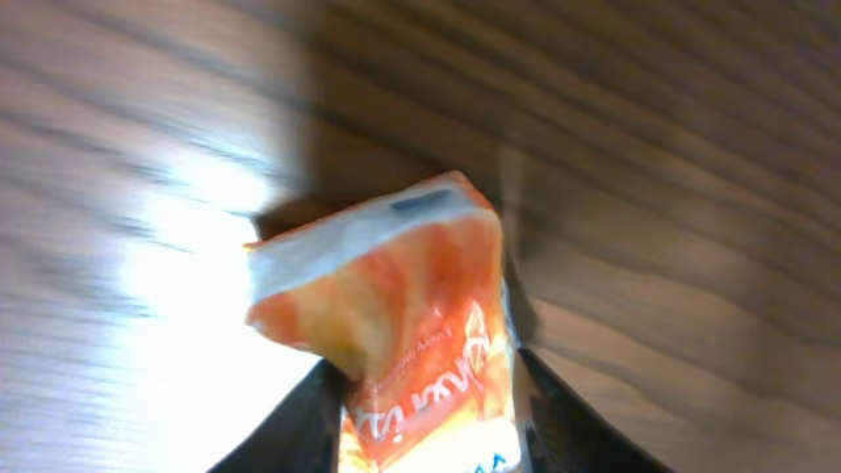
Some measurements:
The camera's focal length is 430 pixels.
Give me the fingertip distance to the packet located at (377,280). Use cm. Reply in plain English.
The gap between the jaw tips and the packet is about 2.9 centimetres.
